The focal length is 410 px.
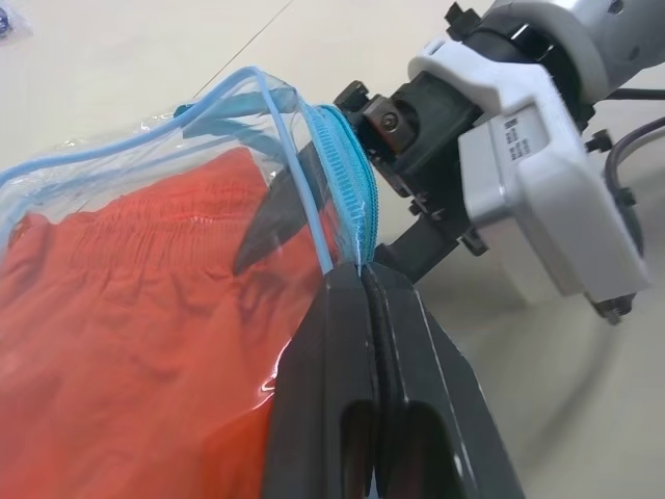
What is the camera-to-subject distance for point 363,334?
0.066 metres

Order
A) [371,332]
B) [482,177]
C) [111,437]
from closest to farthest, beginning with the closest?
[371,332] → [482,177] → [111,437]

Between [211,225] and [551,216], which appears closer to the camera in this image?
[551,216]

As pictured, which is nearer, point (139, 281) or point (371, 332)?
point (371, 332)

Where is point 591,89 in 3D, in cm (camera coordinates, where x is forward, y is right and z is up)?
(14.1, 9.1, 5.6)

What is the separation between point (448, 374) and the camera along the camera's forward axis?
62 mm

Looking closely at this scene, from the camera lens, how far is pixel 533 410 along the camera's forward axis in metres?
0.155

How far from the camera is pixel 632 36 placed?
0.436 feet

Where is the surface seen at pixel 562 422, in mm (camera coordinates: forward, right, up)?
(152, 87, -65)

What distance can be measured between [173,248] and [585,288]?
13.9 centimetres

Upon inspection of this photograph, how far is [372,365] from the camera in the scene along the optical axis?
0.203ft

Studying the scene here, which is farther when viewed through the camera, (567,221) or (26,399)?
(26,399)

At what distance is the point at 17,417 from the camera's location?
6.26 inches

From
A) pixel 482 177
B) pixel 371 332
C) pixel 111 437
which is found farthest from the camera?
pixel 111 437

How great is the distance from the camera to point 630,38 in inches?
5.24

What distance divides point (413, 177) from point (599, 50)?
7.4 cm

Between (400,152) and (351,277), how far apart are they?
0.228 feet

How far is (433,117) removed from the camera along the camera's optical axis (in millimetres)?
134

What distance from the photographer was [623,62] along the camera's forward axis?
0.446 ft

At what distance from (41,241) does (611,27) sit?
0.776 feet

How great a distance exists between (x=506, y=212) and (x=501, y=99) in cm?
3.9

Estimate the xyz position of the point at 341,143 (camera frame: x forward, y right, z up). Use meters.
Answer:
(0.121, 0.003, 0.032)

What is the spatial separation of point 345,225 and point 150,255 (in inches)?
3.67
